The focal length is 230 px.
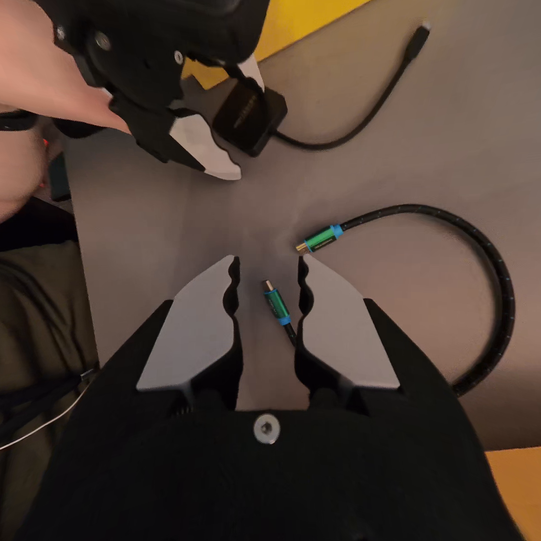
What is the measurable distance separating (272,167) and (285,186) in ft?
0.08

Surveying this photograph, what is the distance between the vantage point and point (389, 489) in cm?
4.2

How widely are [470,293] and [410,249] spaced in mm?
55

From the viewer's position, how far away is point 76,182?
0.30 meters

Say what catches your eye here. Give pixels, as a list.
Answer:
- black braided cable [508, 294]

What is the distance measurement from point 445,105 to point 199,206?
24.4 cm

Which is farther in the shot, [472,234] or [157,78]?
[472,234]

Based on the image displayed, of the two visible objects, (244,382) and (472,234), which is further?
(244,382)

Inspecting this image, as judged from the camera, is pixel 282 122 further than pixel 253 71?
Yes

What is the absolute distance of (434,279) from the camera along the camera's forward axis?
18.7 cm

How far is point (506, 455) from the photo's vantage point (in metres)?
0.16

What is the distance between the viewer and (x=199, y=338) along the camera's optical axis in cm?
7.7

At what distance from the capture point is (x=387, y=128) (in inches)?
7.99

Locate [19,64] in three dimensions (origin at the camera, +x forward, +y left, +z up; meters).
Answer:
(0.126, 0.140, 0.114)

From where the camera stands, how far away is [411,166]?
19.6 centimetres

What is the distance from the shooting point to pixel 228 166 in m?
0.21

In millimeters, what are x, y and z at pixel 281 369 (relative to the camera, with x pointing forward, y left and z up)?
(217, -11, -94)

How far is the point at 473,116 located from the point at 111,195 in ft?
1.25
